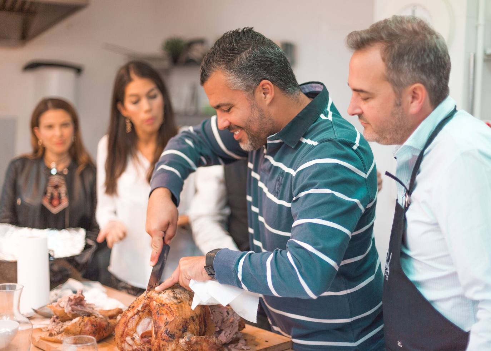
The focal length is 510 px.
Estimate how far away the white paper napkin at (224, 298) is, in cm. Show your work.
Endpoints: (189, 286), (259, 301)
Real span ~ 17.3 cm
Span in pixels = sqrt((259 - 189)**2 + (301 - 286)**2) = 72 px
Distance = focal length * real span / span in pixels = 510 * 17.3 / 72 = 122.5 cm
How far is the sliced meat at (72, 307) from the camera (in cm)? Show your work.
Endpoints: (47, 306), (97, 314)
Real span ~ 14.2 cm
Span in pixels = sqrt((97 - 47)**2 + (314 - 306)**2) = 51 px
Distance = focal length * real span / span in pixels = 510 * 14.2 / 51 = 142.0 cm
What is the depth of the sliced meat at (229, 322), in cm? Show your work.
Endpoints: (225, 306), (225, 344)
Real span ~ 9.9 cm
Span in pixels = 344 - 306 = 38 px
Distance = focal length * real span / span in pixels = 510 * 9.9 / 38 = 132.9 cm
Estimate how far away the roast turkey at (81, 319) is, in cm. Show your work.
Endpoints: (50, 309), (122, 309)
Real span ~ 19.9 cm
Span in pixels = 122 - 50 = 72 px
Distance = focal length * real span / span in pixels = 510 * 19.9 / 72 = 141.0 cm
